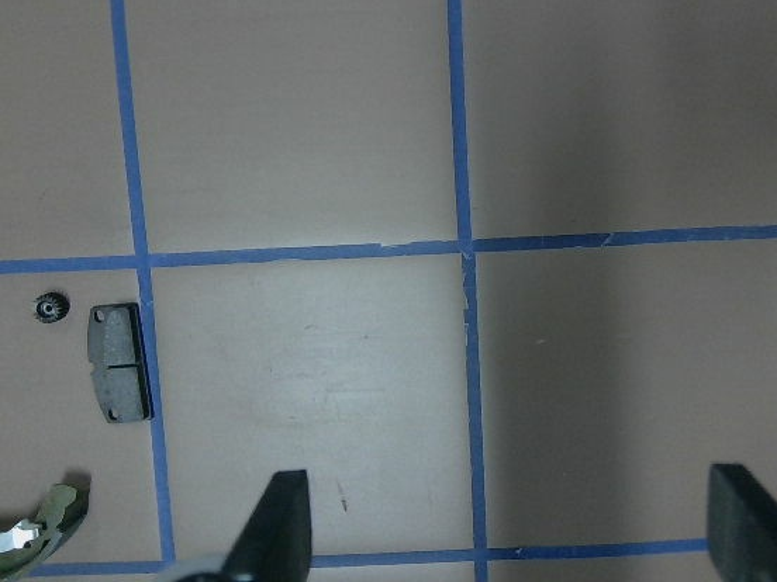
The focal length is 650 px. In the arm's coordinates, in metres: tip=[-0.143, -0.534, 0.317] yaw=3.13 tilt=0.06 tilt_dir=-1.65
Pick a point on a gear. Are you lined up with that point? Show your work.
Gear: pixel (51, 307)
Going straight down, the gripper lands at: (473, 303)
Error right in the picture ≈ -0.314 m
Error up in the picture ≈ 0.004 m
Picture right, in the arm's axes = (cos(yaw), sin(yaw)) = (cos(3.13), sin(3.13)) = (-1.000, 0.012)
Picture up, in the arm's axes = (-sin(yaw), cos(yaw)) = (-0.012, -1.000)
Move = error right × picture right + error up × picture up = -0.314 × (-1.000, 0.012) + 0.004 × (-0.012, -1.000) = (0.314, -0.008) m
Target = tip + move = (-0.143, -0.534) + (0.314, -0.008) = (0.171, -0.542) m
Length of the move = √(0.314² + (-0.008)²) = 0.314 m
Lined up (within 0.02 m)? 0.314 ≥ 0.02, so no
